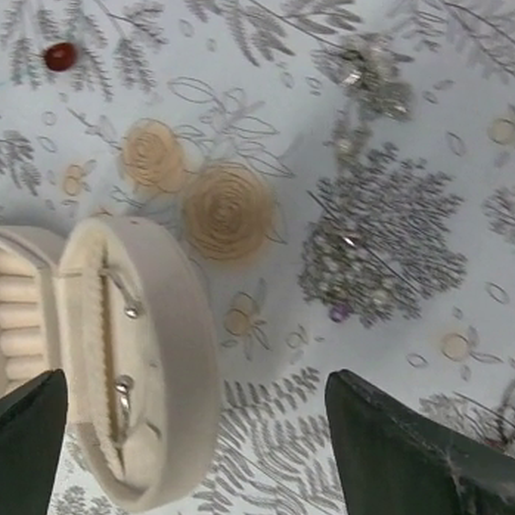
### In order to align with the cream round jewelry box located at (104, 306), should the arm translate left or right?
left

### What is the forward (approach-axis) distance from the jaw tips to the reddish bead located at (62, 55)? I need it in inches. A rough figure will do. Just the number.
6

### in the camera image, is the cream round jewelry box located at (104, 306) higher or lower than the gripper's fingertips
higher

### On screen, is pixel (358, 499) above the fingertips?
no

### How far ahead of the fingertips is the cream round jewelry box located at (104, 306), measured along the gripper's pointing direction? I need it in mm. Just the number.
51

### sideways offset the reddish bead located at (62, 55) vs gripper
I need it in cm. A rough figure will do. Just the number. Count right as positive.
-6

